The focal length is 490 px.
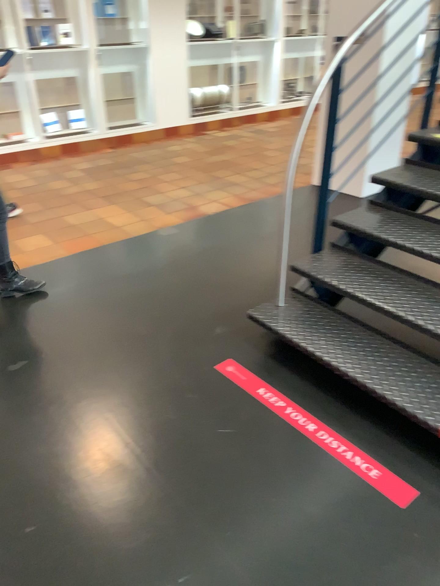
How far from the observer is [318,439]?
1905 mm

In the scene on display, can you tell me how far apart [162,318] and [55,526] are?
1292 millimetres

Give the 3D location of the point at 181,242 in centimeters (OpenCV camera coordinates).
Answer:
(-28, -33, 362)

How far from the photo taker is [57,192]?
4.58 metres

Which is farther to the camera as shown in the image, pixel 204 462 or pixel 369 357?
pixel 369 357

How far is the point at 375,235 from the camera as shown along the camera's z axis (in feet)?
7.85

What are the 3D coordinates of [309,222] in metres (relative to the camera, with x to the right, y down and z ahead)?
(0.71, -0.51, 3.82)

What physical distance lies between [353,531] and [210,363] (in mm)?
996

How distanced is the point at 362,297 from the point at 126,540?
1.39 m

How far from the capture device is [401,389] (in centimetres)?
189

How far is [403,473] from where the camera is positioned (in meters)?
1.76

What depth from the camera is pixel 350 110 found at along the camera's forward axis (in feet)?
13.5

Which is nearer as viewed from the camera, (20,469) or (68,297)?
(20,469)

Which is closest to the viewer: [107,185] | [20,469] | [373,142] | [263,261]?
[20,469]

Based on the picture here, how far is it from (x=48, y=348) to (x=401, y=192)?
2050 millimetres

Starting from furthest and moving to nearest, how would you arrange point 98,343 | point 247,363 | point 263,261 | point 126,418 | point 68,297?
point 263,261 → point 68,297 → point 98,343 → point 247,363 → point 126,418

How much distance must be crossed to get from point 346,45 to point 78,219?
8.68ft

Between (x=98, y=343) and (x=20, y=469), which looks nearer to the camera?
(x=20, y=469)

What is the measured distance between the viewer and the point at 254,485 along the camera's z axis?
1.72 meters

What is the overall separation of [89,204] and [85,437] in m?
2.83

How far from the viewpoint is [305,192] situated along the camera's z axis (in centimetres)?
468

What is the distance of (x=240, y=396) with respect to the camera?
213 centimetres

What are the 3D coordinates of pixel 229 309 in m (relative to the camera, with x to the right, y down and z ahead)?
(0.06, 0.13, 2.78)
